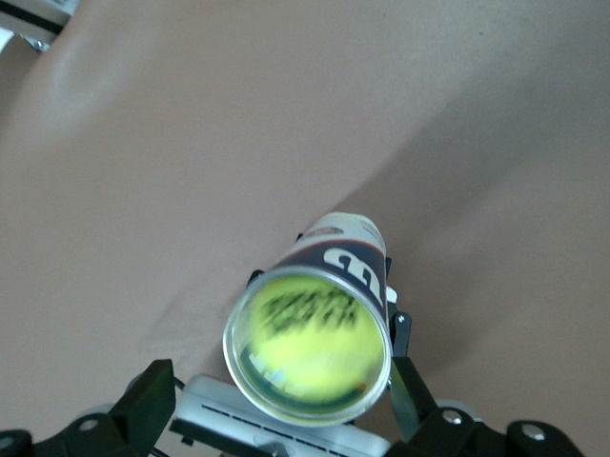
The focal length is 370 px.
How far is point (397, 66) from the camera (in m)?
0.318
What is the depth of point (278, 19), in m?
0.328
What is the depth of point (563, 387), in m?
0.343
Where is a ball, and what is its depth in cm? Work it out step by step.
Location: (316, 343)
Edge pixels: (251, 339), (381, 339)
Size in pixels = 381 - 251 = 130 px
Physical size ≈ 5.4 cm
Depth = focal length * physical size / size in pixels = 370 * 5.4 / 130 = 15.4 cm
